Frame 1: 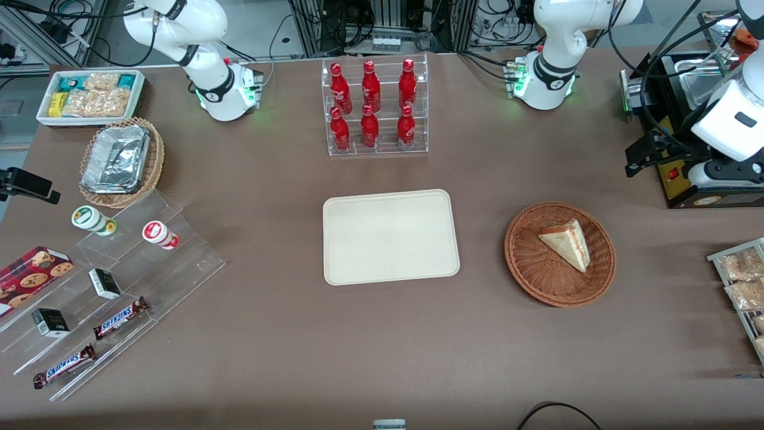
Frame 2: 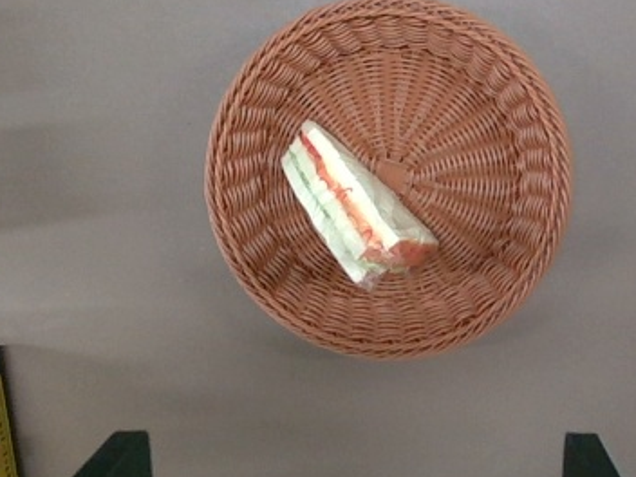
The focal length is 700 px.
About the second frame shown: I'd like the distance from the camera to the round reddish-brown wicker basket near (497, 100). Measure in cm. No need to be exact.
About 57 cm from the camera.
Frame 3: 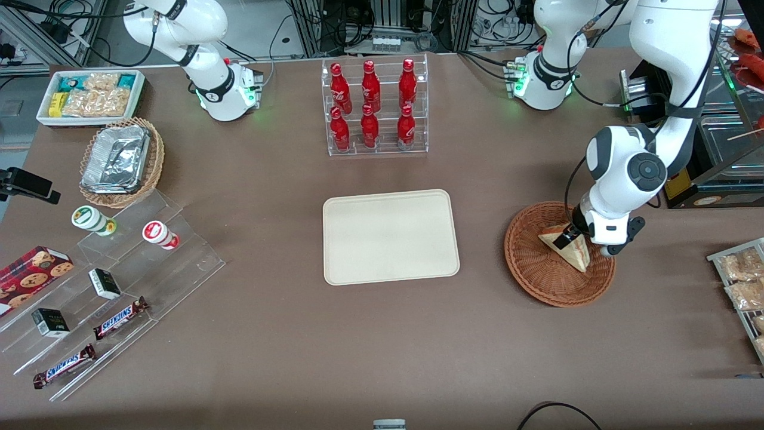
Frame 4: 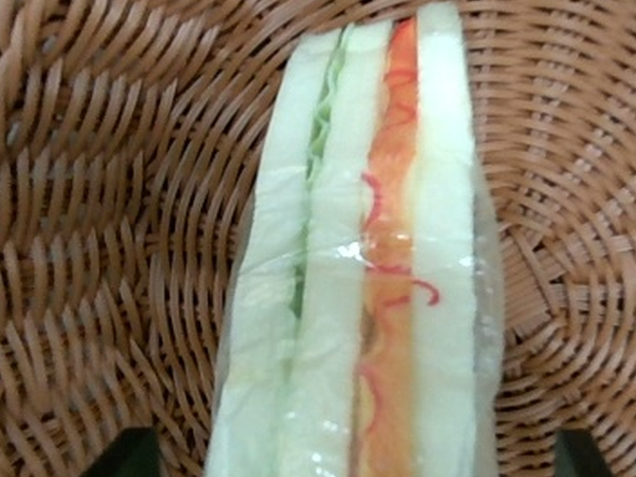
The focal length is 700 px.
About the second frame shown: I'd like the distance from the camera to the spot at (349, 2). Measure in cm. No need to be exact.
Its depth is about 53 cm.
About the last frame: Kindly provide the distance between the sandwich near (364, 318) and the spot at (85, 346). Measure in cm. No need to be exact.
Straight line: 12 cm.
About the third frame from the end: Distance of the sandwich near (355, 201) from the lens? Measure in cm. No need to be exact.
Its depth is about 52 cm.
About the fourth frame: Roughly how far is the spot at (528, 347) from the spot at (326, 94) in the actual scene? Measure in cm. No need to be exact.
Roughly 10 cm.
